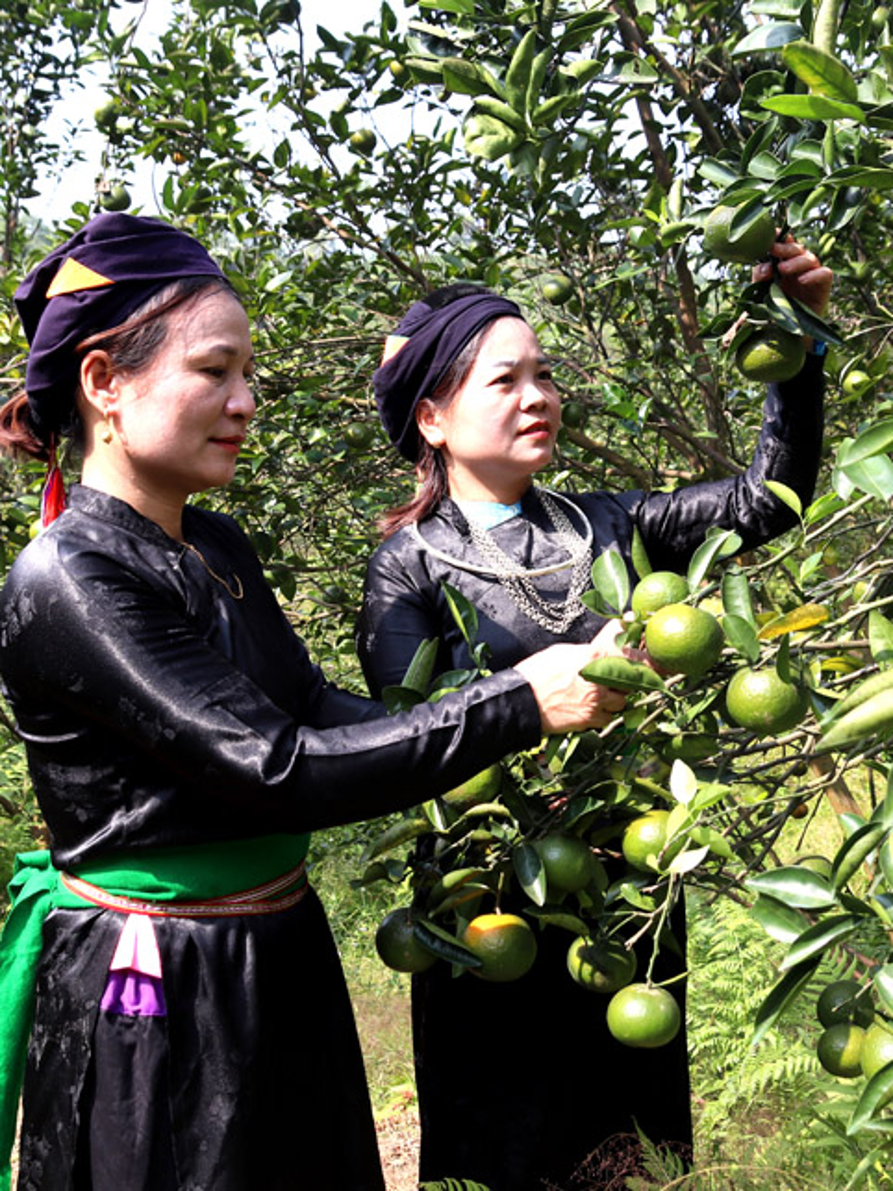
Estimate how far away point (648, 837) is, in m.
1.490
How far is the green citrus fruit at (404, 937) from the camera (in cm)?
167.3
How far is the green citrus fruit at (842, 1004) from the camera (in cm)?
126.1
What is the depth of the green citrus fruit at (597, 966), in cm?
167.9
